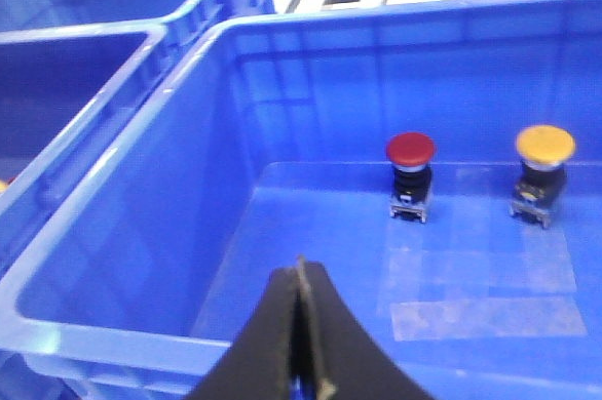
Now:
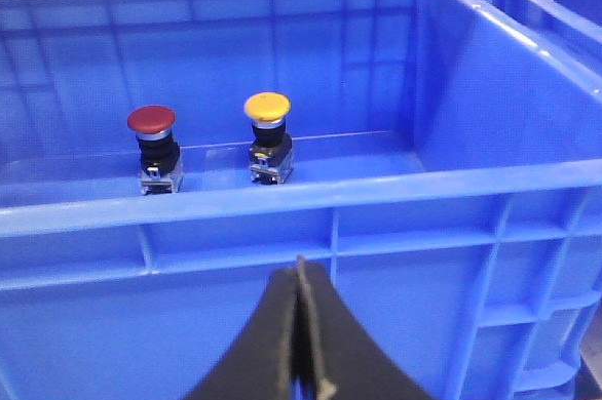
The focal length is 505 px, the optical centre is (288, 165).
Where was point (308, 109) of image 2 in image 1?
[588, 129]
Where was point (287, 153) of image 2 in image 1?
[559, 192]
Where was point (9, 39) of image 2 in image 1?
[279, 59]
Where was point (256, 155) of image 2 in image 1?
[522, 194]
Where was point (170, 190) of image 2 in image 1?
[419, 216]
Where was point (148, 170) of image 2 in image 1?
[400, 197]
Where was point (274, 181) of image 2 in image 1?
[539, 221]
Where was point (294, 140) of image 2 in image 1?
[567, 168]
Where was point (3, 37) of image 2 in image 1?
[274, 57]
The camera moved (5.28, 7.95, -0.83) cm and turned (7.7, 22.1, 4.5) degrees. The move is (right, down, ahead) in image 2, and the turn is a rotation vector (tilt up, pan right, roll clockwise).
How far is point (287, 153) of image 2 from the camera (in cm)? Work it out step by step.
Match in image 1: (559, 192)
Lens distortion: small
With the camera's turn undone = (559, 192) rotated by (-7.7, -22.1, -4.5) degrees = (348, 242)
Parallax in y = 242 - 153 = 89 px
Pixels from centre = 242 - 165 = 77 px
Depth = (focal length · move down - pixels from centre · move ahead) / parallax = (505 · 7.95 - 77 · (-0.83)) / 89 = (4014.75 - (-63.91)) / 89 = 4078.66 / 89 = 45.8 cm
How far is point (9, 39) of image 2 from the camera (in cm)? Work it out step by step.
Match in image 1: (279, 59)
Lens distortion: small
With the camera's turn undone = (279, 59) rotated by (-7.7, -22.1, -4.5) degrees = (68, 132)
Parallax in y = 132 - 39 = 93 px
Pixels from centre = 132 - 165 = -33 px
Depth = (focal length · move down - pixels from centre · move ahead) / parallax = (505 · 7.95 - (-33) · (-0.83)) / 93 = (4014.75 - 27.39) / 93 = 3987.36 / 93 = 42.9 cm
